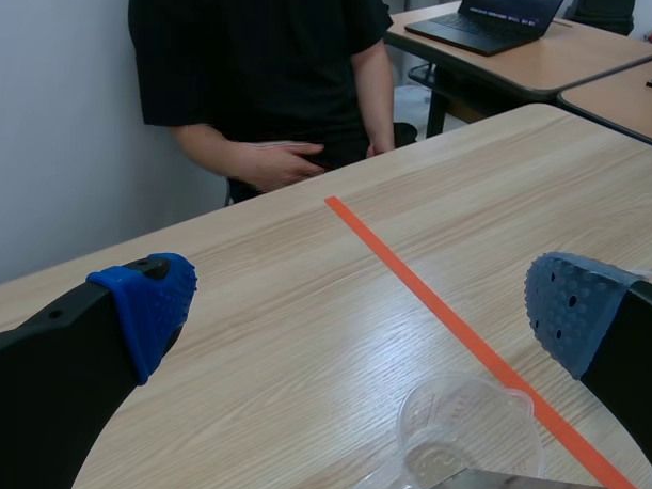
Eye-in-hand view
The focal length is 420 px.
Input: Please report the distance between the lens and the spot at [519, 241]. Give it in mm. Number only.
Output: 542
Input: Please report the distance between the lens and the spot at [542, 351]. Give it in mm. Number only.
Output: 416
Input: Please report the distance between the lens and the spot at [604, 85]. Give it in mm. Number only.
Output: 903
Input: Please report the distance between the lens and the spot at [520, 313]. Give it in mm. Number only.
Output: 454
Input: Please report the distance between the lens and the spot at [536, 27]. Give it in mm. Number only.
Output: 1159
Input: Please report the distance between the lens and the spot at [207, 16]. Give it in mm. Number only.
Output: 755
